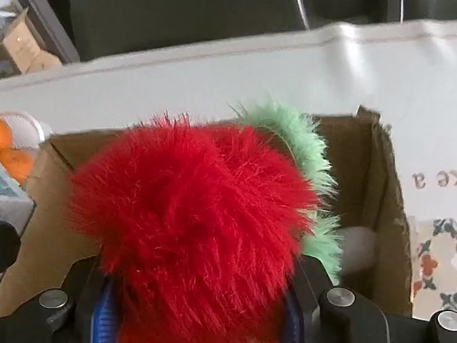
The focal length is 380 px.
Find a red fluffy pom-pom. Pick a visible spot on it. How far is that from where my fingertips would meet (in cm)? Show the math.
Where the fingertips would meet: at (197, 232), depth ≈ 12.9 cm
Red fluffy pom-pom: at (196, 216), depth ≈ 8.0 cm
Forward = object depth − fingertip depth = 8.0 − 12.9 = -4.9 cm
Right of the fingertips ≈ -0.1 cm
Down from the fingertips ≈ -1.8 cm
Distance = √(forward² + right² + down²) = √((-4.9)² + (-0.1)² + (-1.8)²) = 5.2 cm
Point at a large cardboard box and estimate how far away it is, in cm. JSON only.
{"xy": [361, 155], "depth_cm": 22.1}
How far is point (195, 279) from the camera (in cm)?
7.6
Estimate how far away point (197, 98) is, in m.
0.479
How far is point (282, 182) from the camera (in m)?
0.091
